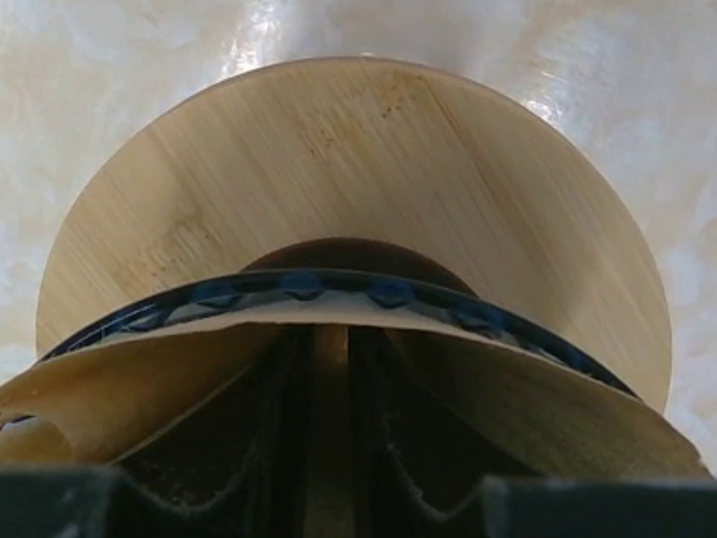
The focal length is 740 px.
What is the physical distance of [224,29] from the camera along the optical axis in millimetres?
254

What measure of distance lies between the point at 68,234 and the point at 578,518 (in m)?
0.12

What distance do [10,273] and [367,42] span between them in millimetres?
171

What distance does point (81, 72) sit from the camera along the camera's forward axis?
0.26 m

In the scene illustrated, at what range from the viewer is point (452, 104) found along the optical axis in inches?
4.71

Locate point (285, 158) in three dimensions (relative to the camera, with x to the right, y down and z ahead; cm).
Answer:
(-1.2, -1.9, 12.4)

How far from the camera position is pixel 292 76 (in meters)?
0.12

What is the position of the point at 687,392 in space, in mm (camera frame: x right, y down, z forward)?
(135, 50, 306)

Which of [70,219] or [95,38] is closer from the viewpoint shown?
[70,219]

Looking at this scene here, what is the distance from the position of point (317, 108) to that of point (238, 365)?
4.3 cm

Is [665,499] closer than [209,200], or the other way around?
[665,499]

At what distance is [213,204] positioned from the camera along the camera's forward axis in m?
0.13

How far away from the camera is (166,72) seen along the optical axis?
0.856ft

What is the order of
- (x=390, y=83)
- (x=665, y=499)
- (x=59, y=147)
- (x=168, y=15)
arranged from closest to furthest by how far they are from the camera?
(x=665, y=499) → (x=390, y=83) → (x=168, y=15) → (x=59, y=147)

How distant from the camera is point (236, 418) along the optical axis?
0.09 metres

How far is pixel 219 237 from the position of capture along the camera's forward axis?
13.0 centimetres

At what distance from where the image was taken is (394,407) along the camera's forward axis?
0.09 meters

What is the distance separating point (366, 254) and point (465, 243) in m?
0.02

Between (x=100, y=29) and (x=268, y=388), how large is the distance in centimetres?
20.1

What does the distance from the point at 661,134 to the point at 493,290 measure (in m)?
0.17

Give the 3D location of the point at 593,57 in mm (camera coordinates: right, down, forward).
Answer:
(82, -74, 254)

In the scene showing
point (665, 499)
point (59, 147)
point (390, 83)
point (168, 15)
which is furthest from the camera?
point (59, 147)
